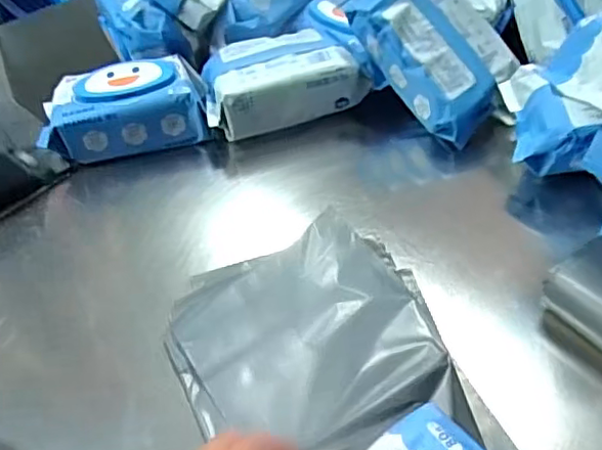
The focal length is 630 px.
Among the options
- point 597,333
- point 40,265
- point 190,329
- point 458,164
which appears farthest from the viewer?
point 458,164

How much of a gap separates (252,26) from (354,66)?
0.443 feet

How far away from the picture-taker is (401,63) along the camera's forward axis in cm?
66.4

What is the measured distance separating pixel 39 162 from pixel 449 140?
45.5cm

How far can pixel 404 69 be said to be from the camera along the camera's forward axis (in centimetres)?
66.4

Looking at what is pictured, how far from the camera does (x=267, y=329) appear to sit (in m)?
0.52

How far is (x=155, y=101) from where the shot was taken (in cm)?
68.8

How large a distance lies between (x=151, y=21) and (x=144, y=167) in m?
0.17

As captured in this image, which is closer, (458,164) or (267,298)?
(267,298)

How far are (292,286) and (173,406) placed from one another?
5.37 inches

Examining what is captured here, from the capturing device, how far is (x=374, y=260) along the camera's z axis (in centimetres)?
52.2

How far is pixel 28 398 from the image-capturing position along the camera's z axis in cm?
50.9

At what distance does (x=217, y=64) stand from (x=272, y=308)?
0.32 meters

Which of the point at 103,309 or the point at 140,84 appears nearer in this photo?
the point at 103,309

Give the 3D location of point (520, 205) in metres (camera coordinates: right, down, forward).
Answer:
(0.222, -0.020, 0.633)

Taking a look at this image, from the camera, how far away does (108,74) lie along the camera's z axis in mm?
704

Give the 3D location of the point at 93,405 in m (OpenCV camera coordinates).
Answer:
(-0.165, 0.144, 0.498)

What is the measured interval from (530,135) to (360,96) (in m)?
0.20

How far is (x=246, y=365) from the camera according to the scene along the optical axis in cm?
49.9

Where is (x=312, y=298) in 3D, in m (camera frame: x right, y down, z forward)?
(0.010, 0.061, 0.523)

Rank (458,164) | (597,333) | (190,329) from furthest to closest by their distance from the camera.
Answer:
(458,164)
(190,329)
(597,333)

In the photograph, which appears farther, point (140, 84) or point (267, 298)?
point (140, 84)

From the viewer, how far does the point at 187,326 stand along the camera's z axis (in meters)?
0.53
